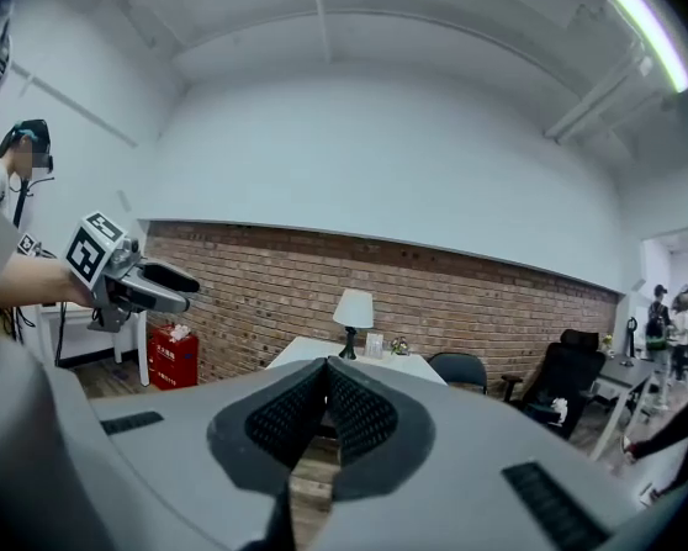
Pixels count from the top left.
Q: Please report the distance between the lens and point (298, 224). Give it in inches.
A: Maybe 40.6 inches.
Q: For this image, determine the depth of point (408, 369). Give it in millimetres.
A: Looks like 902 millimetres.
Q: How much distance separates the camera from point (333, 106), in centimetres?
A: About 99.2 centimetres.
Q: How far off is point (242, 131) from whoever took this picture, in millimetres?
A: Estimated at 1011 millimetres.
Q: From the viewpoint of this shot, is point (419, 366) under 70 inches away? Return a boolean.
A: true
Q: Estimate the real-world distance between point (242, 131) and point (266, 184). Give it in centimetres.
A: Best guess: 53.1 centimetres.
